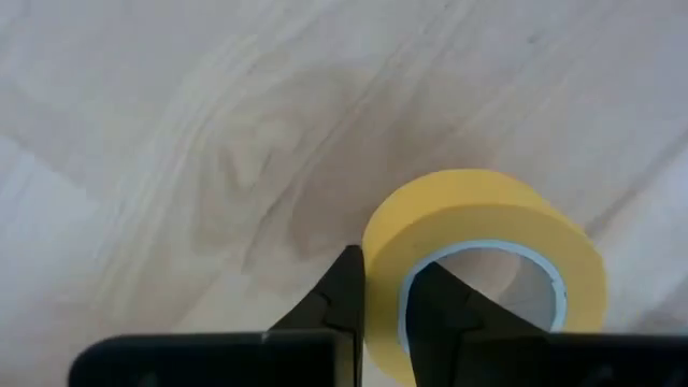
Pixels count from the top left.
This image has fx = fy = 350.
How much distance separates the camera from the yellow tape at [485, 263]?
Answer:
~127 millimetres
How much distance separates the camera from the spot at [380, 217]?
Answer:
~97 millimetres
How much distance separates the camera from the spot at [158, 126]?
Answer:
~112 millimetres
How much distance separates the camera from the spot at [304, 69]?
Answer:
~107 millimetres
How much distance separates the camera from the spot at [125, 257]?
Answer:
~127 millimetres
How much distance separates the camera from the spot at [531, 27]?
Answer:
~104 millimetres
